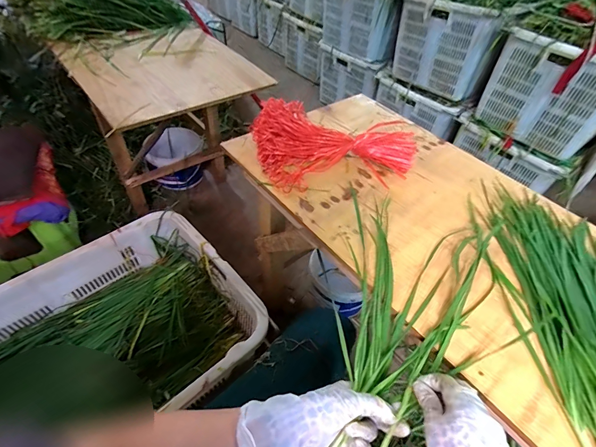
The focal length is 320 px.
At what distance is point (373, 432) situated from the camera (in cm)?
36.7

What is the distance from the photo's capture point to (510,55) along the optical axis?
1.269 m

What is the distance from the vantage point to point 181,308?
86.2cm

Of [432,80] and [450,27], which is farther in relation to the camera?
[432,80]

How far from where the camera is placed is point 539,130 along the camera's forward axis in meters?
1.273

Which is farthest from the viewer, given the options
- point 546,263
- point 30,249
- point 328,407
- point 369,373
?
point 30,249

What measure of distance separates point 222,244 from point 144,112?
2.057 feet

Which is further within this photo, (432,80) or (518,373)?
(432,80)

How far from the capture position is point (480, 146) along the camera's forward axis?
1.445 meters

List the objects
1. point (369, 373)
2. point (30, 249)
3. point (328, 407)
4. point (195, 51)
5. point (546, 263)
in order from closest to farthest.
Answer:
point (328, 407) < point (369, 373) < point (546, 263) < point (195, 51) < point (30, 249)

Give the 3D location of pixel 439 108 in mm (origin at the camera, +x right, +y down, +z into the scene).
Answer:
(700, -569, 1578)

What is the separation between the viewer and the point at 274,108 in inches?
26.38

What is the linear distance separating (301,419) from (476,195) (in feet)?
1.756

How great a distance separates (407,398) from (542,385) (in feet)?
0.588

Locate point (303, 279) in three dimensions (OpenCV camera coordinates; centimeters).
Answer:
(1.9, 21.6, 123.1)

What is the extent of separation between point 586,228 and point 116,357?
1.028 meters

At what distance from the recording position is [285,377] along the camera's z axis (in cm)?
52.0

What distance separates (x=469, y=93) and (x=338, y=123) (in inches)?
41.08

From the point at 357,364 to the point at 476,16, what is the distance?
1.494 metres

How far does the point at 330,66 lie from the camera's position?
205.3cm

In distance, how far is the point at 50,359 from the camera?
2.365 feet

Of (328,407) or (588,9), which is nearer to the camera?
(328,407)

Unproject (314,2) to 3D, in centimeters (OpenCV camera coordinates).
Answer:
(11.9, -156.3, 226.4)
